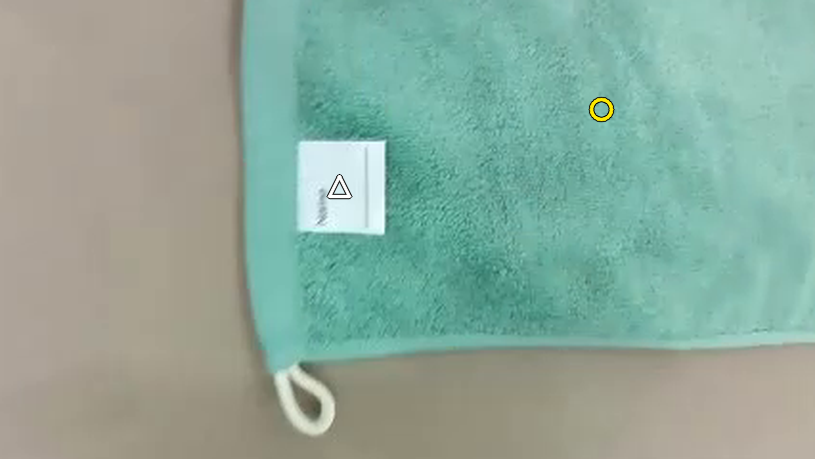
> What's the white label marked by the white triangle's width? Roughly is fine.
Best guess: 3 centimeters.
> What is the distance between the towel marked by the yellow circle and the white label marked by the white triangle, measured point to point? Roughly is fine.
I'd say 11 centimeters.
